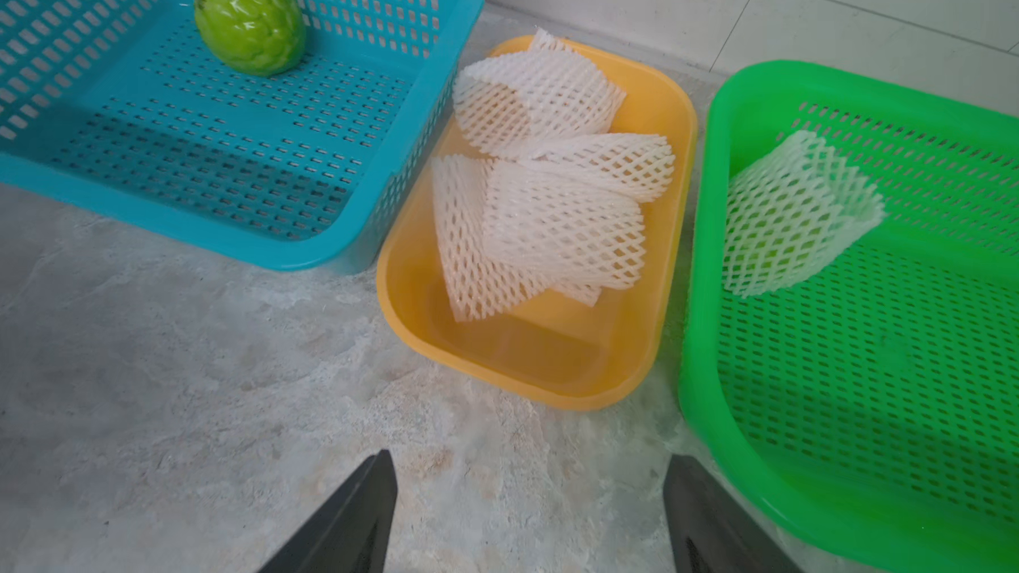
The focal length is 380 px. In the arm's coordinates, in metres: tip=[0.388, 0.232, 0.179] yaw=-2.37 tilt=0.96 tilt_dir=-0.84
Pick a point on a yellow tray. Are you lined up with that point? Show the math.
Yellow tray: at (565, 353)
Going straight down, the gripper lands at: (514, 473)
Gap right in the picture ≈ 0.032 m
Gap up in the picture ≈ 0.069 m
Picture right, in the arm's axes = (cos(yaw), sin(yaw)) = (cos(-2.37), sin(-2.37)) = (-0.717, -0.697)
Picture up, in the arm's axes = (-sin(yaw), cos(yaw)) = (0.697, -0.717)
Move = gap right · picture right + gap up · picture up = 0.032 · (-0.717, -0.697) + 0.069 · (0.697, -0.717) = (0.025, -0.072) m
Target = tip + move = (0.388, 0.232) + (0.025, -0.072) = (0.413, 0.160) m
Distance to move = √(0.025² + (-0.072)²) = 0.076 m
Lined up (within 0.02 m)? 0.076 ≥ 0.02, so no
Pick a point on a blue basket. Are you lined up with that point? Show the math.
Blue basket: at (262, 169)
Going straight down, the gripper lands at: (514, 473)
Gap right in the picture ≈ -0.212 m
Gap up in the picture ≈ 0.202 m
Picture right, in the arm's axes = (cos(yaw), sin(yaw)) = (cos(-2.37), sin(-2.37)) = (-0.717, -0.697)
Picture up, in the arm's axes = (-sin(yaw), cos(yaw)) = (0.697, -0.717)
Move = gap right · picture right + gap up · picture up = -0.212 · (-0.717, -0.697) + 0.202 · (0.697, -0.717) = (0.293, 0.003) m
Target = tip + move = (0.388, 0.232) + (0.293, 0.003) = (0.681, 0.235) m
Distance to move = √(0.293² + 0.003²) = 0.293 m
Lined up (within 0.02 m)? 0.293 ≥ 0.02, so no
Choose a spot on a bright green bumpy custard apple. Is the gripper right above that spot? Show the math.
Bright green bumpy custard apple: at (247, 13)
Going straight down, the gripper lands at: (514, 473)
Gap right in the picture ≈ -0.214 m
Gap up in the picture ≈ 0.286 m
Picture right, in the arm's axes = (cos(yaw), sin(yaw)) = (cos(-2.37), sin(-2.37)) = (-0.717, -0.697)
Picture up, in the arm's axes = (-sin(yaw), cos(yaw)) = (0.697, -0.717)
Move = gap right · picture right + gap up · picture up = -0.214 · (-0.717, -0.697) + 0.286 · (0.697, -0.717) = (0.353, -0.056) m
Target = tip + move = (0.388, 0.232) + (0.353, -0.056) = (0.741, 0.176) m
Distance to move = √(0.353² + (-0.056)²) = 0.357 m
Lined up (within 0.02 m)? 0.357 ≥ 0.02, so no
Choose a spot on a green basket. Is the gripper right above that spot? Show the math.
Green basket: at (887, 391)
Going straight down, the gripper lands at: (514, 473)
Gap right in the picture ≈ 0.263 m
Gap up in the picture ≈ 0.051 m
Picture right, in the arm's axes = (cos(yaw), sin(yaw)) = (cos(-2.37), sin(-2.37)) = (-0.717, -0.697)
Picture up, in the arm's axes = (-sin(yaw), cos(yaw)) = (0.697, -0.717)
Move = gap right · picture right + gap up · picture up = 0.263 · (-0.717, -0.697) + 0.051 · (0.697, -0.717) = (-0.153, -0.220) m
Target = tip + move = (0.388, 0.232) + (-0.153, -0.220) = (0.235, 0.012) m
Distance to move = √((-0.153)² + (-0.220)²) = 0.268 m
Lined up (within 0.02 m)? 0.268 ≥ 0.02, so no
